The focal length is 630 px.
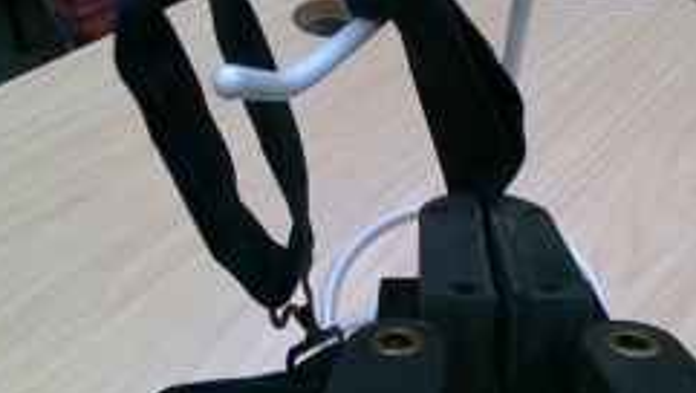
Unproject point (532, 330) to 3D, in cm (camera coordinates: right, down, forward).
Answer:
(2.5, 1.8, 8.0)

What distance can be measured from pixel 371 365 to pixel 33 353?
26.7 cm

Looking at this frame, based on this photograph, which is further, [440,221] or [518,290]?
[440,221]

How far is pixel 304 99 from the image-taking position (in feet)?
1.321

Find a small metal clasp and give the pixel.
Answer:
(307,322)

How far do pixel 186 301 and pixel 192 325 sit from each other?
0.013 meters

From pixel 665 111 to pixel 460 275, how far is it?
0.363 m

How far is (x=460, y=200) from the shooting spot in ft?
0.394

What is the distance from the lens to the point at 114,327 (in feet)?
0.985

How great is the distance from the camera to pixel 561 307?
0.080 metres

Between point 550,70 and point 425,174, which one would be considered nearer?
point 425,174

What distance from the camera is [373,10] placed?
0.091m

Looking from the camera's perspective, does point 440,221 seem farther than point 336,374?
Yes

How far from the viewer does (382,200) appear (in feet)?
1.132

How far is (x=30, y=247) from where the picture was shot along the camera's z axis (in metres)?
0.334

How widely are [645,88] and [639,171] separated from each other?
0.269ft

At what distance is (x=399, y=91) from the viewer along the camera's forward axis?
406 mm

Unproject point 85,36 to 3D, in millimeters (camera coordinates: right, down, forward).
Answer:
(-401, -245, 1059)

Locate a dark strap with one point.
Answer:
(460, 76)
